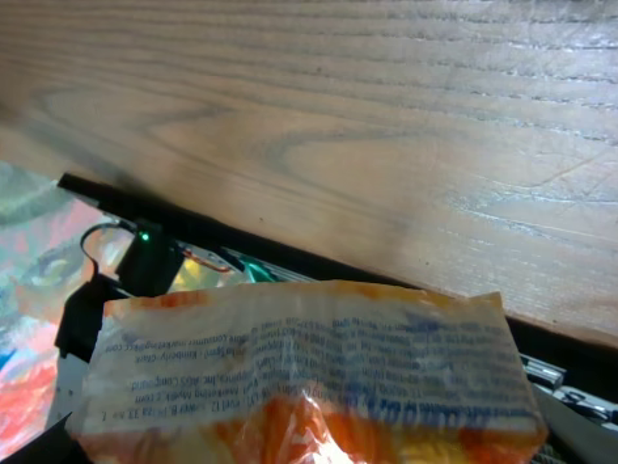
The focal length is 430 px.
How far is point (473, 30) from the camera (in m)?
0.094
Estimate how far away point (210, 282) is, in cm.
51.8
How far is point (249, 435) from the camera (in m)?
0.061
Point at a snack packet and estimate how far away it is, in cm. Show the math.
Location: (325, 371)
Opposite edges: (88, 373), (522, 371)
Size in pixels = √((522 − 88)² + (373 − 371)²) = 434 px
Real size ≈ 7.1 cm
Distance from the camera = focal length × real size / size in pixels = 430 × 7.1 / 434 = 7.0 cm
